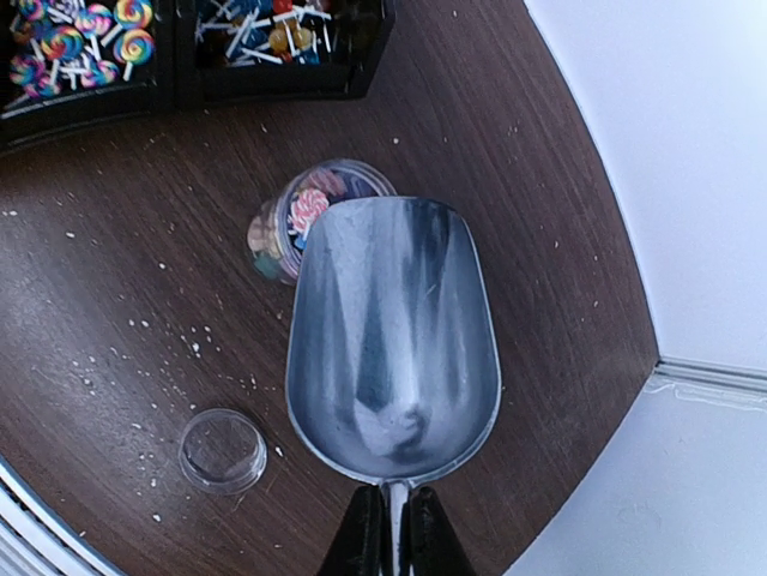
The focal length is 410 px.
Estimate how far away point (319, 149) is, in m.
0.303
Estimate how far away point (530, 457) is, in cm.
43.4
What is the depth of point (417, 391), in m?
0.111
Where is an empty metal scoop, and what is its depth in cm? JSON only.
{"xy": [390, 330], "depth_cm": 12.0}
